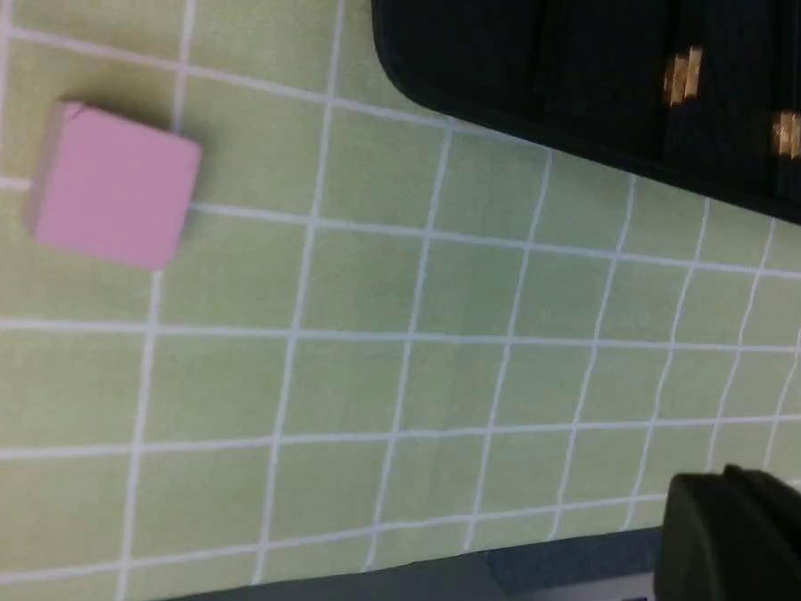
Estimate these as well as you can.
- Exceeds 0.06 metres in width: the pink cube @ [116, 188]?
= no
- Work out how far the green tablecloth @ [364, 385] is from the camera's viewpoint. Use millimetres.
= 305
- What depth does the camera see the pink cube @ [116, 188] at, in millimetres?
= 211
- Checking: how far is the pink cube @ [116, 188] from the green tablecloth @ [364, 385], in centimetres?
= 12.5
